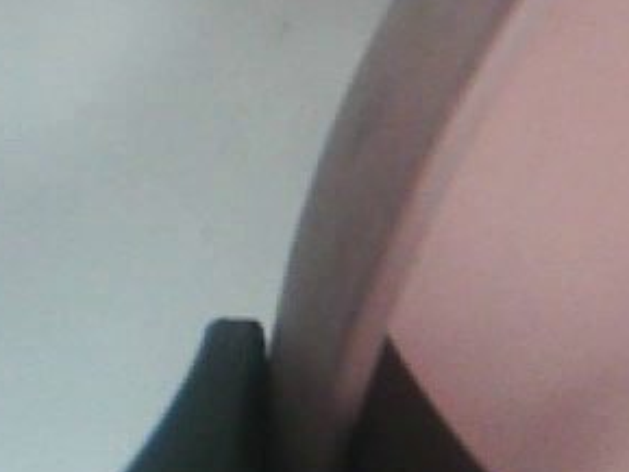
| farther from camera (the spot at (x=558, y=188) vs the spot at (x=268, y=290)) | the spot at (x=268, y=290) |
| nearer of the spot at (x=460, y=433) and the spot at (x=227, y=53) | the spot at (x=460, y=433) |
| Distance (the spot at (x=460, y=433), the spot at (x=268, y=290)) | 0.116 m |
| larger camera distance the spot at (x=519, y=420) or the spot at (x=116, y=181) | the spot at (x=116, y=181) |
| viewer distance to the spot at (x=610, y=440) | 0.140 m |
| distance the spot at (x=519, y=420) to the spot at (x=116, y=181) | 0.105 m |
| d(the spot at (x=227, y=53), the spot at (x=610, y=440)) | 0.106 m |
